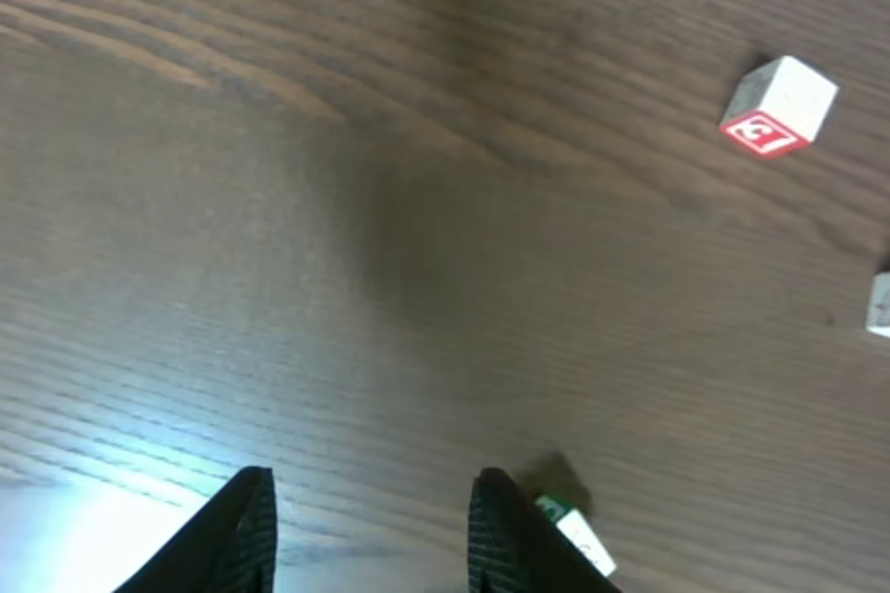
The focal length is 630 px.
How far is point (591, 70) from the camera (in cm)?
29.8
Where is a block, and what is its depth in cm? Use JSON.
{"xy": [781, 102], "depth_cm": 27.6}
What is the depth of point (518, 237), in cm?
28.8
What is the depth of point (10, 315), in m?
0.259
